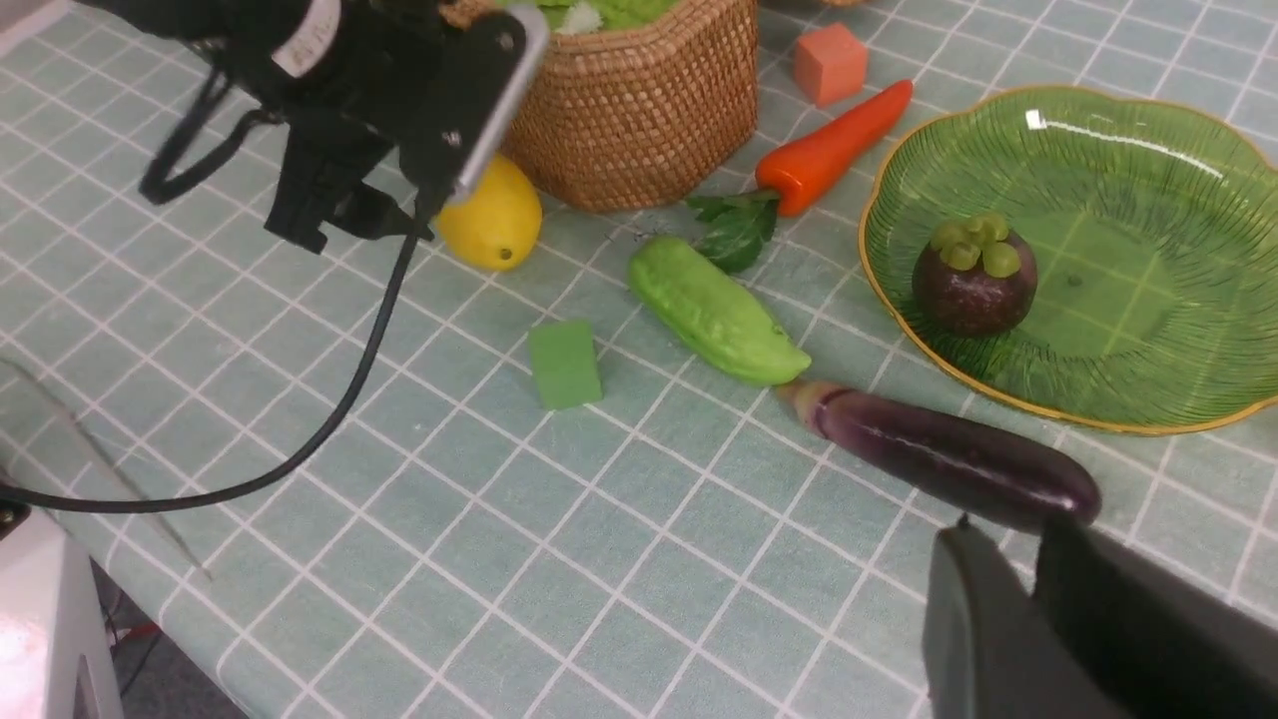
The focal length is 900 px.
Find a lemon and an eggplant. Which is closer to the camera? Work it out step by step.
Lemon: at (490, 226), depth ≈ 53.4 cm
Eggplant: at (982, 467), depth ≈ 43.1 cm
Depths: 43.1 < 53.4
Answer: eggplant
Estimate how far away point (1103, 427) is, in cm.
44.8
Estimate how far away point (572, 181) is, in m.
0.574
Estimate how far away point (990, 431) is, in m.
0.442
